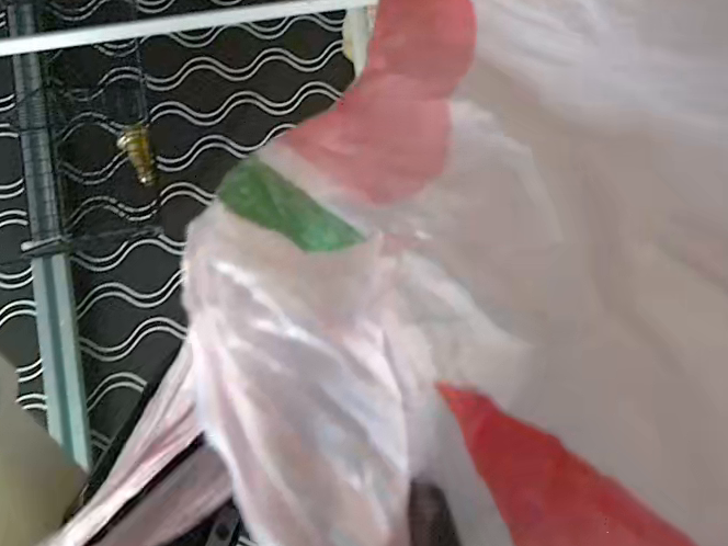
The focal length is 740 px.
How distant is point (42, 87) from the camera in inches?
28.66

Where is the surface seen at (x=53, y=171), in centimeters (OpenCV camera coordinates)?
(-30.2, -9.8, 73.2)

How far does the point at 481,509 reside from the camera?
0.348 feet

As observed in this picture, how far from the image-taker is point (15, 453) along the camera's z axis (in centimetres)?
28.2

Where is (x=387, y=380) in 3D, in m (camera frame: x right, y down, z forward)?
(0.003, 0.013, 0.106)

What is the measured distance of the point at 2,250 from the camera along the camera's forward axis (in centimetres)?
73.8

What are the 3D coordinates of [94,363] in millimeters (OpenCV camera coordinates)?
(-258, 73, 758)

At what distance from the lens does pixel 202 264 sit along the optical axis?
116mm

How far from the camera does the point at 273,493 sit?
9.6 cm

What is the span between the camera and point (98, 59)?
756 mm

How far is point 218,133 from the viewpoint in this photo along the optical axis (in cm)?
78.9

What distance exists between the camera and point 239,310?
0.359ft
